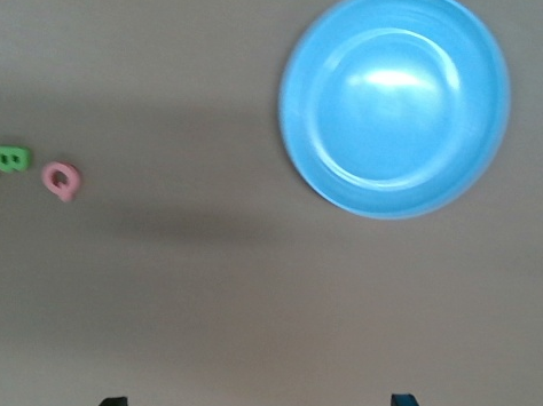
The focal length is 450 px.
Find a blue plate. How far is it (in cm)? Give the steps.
Location: (395, 102)
Edge pixels: (278, 102), (510, 102)
Span in pixels = 510 - 278 = 232 px
Real span ~ 20.3 cm
Distance from the camera = focal length * real span / span in pixels = 450 * 20.3 / 232 = 39.4 cm
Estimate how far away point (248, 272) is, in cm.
47.5
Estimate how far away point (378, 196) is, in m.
0.428
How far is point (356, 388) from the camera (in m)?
0.517
